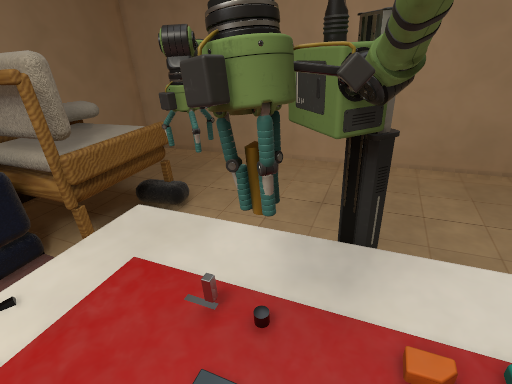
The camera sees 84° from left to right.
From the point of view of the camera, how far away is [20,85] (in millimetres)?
1341

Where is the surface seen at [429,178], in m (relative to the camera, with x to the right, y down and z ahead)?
(1.575, -0.123, 2.578)

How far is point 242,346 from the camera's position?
1.419 feet

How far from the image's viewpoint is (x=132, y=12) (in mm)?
3256

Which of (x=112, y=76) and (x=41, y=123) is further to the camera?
(x=112, y=76)

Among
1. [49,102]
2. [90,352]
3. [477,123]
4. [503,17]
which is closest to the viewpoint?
[90,352]

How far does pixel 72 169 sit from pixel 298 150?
7.291 feet

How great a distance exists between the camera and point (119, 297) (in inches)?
21.11

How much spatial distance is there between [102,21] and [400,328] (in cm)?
389.3

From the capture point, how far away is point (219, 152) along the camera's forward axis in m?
3.608

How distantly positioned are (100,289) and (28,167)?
1668mm

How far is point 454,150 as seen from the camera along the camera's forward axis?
258.5cm

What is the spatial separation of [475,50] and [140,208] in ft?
9.017

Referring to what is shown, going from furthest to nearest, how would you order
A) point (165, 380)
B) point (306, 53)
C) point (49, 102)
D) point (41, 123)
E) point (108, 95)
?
point (108, 95)
point (49, 102)
point (41, 123)
point (306, 53)
point (165, 380)

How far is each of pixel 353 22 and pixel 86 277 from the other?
9.094 feet

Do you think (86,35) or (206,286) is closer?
(206,286)

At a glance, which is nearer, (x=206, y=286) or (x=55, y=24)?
(x=206, y=286)

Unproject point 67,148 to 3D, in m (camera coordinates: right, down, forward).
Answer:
(-1.158, -0.267, 1.744)

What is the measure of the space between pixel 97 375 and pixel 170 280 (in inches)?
7.56

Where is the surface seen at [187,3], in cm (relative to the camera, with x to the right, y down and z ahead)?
(-71.5, -196.8, 296.4)

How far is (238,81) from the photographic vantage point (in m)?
0.221

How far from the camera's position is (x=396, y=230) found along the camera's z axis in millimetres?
1898

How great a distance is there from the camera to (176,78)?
60.8 centimetres
